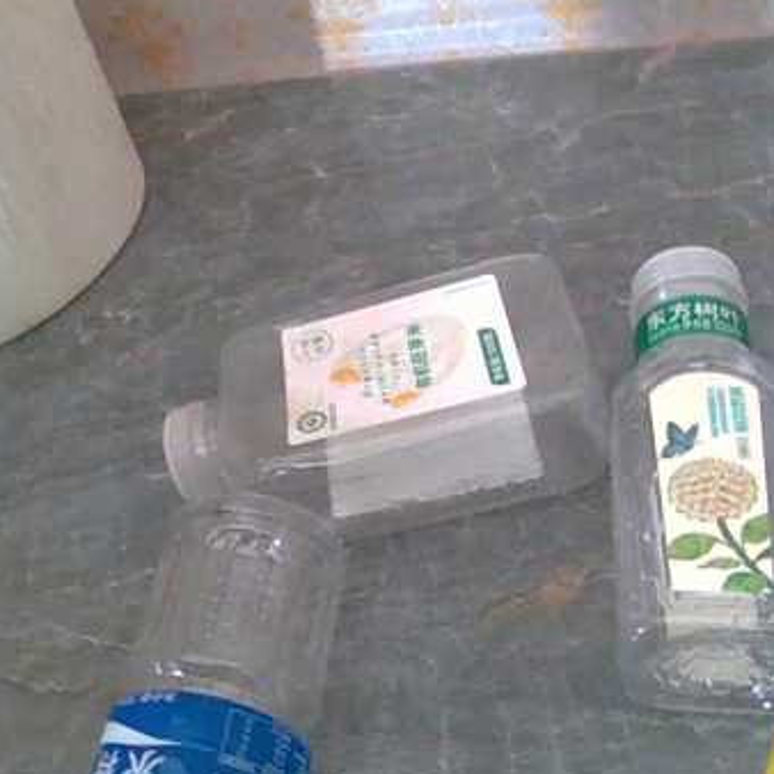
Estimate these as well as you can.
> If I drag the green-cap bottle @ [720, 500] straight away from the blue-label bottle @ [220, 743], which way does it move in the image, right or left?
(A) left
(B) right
B
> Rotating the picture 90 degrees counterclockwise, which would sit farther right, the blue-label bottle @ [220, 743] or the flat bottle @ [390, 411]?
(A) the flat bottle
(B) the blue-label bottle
B
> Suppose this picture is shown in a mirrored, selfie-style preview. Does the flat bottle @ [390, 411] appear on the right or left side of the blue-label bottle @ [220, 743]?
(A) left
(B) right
A
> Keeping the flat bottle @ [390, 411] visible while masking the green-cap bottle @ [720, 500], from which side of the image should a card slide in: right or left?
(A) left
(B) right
B
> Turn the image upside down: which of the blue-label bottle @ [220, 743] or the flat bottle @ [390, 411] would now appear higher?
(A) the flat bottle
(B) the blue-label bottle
B
